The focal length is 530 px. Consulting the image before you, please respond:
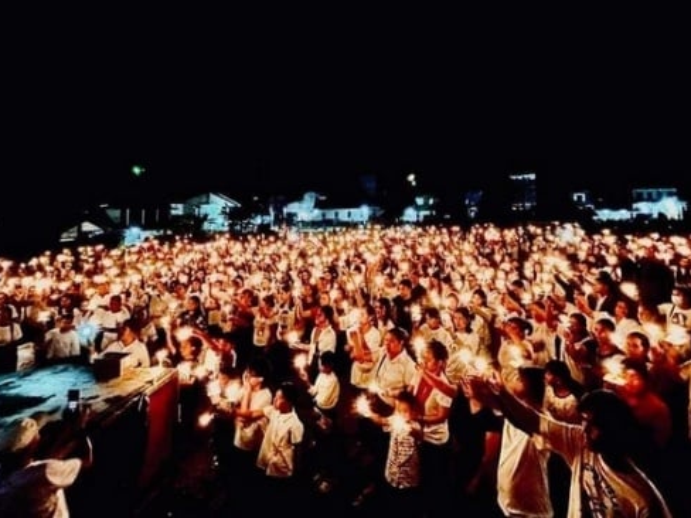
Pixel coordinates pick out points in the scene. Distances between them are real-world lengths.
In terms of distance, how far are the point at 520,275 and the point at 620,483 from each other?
13.1m

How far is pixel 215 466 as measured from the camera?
649cm

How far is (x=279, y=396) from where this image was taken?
5557 mm

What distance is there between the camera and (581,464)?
3525 millimetres

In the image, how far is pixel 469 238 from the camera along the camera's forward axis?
31.6m

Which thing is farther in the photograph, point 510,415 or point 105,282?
point 105,282

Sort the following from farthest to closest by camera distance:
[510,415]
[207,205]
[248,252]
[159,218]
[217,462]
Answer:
[207,205], [159,218], [248,252], [217,462], [510,415]

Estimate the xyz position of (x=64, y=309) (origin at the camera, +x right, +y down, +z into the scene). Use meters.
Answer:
(-5.54, 0.99, 10.60)

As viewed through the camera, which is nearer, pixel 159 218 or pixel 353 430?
pixel 353 430

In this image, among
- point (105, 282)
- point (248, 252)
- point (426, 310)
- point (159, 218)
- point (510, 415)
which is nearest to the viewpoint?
point (510, 415)

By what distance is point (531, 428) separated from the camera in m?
3.87

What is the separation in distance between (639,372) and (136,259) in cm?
1993

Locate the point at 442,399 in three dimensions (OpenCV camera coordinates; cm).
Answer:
(100, 144, 534)

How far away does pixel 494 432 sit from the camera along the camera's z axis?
17.1 feet

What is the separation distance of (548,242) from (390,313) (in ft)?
72.9

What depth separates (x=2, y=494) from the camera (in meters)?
3.52

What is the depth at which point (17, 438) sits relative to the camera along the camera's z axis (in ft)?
11.7

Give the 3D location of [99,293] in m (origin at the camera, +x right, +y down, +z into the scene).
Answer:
(-5.41, 0.77, 11.79)

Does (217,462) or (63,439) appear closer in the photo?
(63,439)

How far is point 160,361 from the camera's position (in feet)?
24.5

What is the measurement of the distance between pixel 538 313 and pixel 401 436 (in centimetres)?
346

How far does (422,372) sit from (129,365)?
13.1 ft

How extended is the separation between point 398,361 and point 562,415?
2010 millimetres
